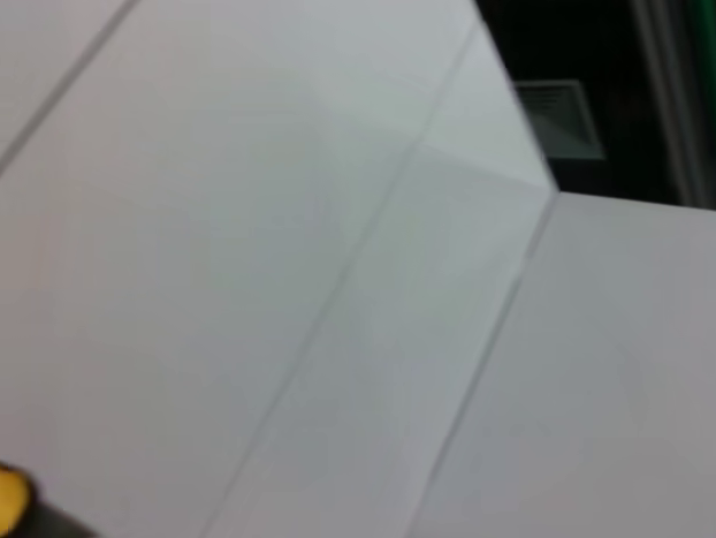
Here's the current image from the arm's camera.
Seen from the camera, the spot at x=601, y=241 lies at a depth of 122.9cm.
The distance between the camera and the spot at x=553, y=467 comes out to 102.1cm.
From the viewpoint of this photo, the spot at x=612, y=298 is 115.1cm away.
